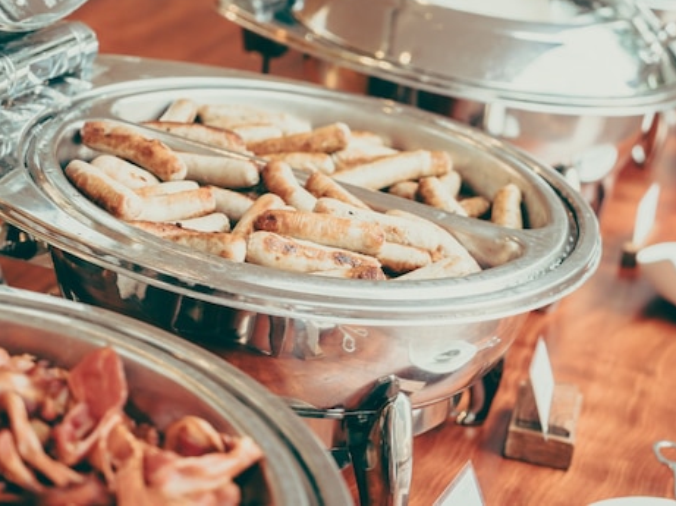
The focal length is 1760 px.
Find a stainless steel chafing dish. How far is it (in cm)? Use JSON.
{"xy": [472, 40], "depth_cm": 149.6}
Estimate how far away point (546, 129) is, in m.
1.495
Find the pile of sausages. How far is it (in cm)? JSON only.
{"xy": [280, 192], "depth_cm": 124.7}
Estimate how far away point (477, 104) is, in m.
1.476
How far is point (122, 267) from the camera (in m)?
1.103
